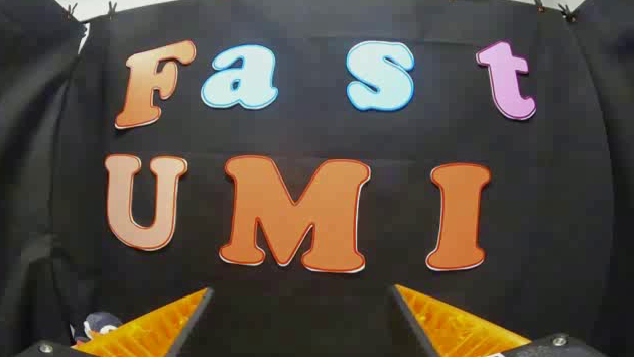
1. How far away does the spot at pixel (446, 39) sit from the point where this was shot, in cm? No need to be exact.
I'd estimate 96 centimeters.
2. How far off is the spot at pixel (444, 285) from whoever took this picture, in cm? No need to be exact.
The camera is 79 centimeters from the spot at pixel (444, 285).
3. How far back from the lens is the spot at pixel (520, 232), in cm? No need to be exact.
Looks like 79 centimeters.
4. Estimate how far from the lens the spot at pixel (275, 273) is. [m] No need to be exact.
Its depth is about 0.84 meters.
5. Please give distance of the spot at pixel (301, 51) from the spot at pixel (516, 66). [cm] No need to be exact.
Looks like 74 centimeters.
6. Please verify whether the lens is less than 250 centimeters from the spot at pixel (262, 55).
yes
